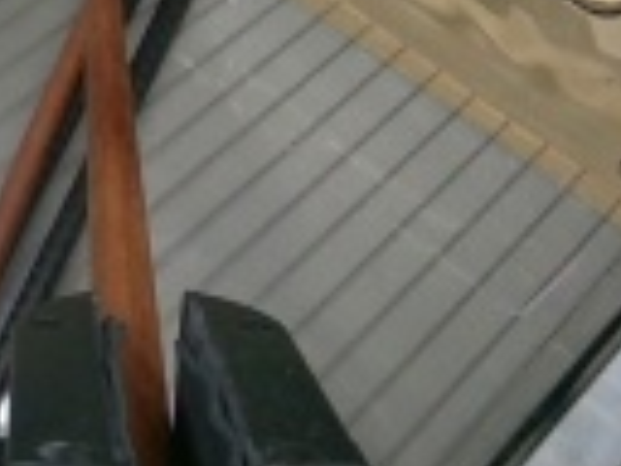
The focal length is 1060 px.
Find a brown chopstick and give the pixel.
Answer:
(104, 84)

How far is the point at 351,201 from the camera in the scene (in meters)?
0.244

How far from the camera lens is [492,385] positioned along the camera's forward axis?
22.7cm

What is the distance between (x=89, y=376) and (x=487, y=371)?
0.156 meters

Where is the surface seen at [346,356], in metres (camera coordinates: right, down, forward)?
(0.006, 0.025, 0.223)

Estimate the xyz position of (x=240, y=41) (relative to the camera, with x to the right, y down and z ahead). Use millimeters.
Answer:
(-18, -46, 262)

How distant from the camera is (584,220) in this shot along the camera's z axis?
257 millimetres

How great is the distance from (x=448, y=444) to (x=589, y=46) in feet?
0.317

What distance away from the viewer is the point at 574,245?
0.252 m

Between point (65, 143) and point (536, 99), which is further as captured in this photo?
point (536, 99)

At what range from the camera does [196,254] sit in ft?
0.746

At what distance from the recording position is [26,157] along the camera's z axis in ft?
0.720

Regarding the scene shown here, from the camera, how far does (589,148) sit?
0.871ft

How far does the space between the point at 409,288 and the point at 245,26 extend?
0.255 feet

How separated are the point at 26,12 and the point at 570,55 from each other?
12.4cm

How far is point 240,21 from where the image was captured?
0.869ft
